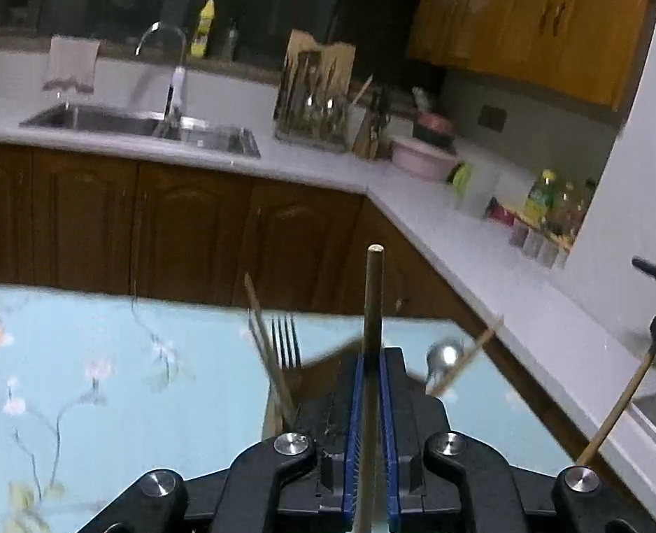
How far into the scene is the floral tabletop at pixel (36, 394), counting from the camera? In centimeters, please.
39.3 centimeters
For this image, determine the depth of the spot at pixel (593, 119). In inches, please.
44.6 inches
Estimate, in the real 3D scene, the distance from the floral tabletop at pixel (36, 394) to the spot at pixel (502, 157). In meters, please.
1.642 meters
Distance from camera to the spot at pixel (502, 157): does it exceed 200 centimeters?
No
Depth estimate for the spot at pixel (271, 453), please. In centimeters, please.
7.4 centimeters
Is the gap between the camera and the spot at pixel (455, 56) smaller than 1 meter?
No
